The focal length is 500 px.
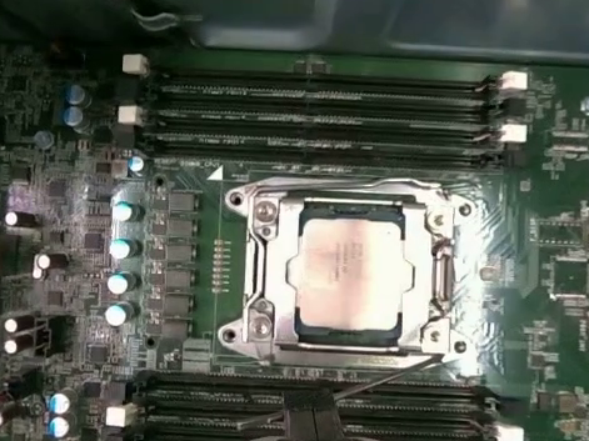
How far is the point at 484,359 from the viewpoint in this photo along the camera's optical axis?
0.204 meters

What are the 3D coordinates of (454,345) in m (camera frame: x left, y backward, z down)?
(-0.065, -0.203, 0.051)

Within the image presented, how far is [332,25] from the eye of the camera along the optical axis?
0.188 m

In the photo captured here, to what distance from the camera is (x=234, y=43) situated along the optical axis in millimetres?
206

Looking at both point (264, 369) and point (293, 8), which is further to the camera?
point (264, 369)

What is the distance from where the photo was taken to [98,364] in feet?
0.654

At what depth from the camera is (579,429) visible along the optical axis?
0.671ft

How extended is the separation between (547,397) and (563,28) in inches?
5.70

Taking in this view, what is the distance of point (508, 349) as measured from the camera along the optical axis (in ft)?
0.672

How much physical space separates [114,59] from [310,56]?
0.083 meters

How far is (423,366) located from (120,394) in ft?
0.388

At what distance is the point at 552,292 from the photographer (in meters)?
0.206

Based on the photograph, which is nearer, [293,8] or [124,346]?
[293,8]

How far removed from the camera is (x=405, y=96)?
0.206 m

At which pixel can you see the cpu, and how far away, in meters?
(355,266), 0.196 meters

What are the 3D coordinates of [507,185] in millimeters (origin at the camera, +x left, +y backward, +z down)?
(-88, -208, -15)

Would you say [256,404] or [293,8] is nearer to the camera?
[293,8]

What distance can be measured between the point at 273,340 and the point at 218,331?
23 millimetres
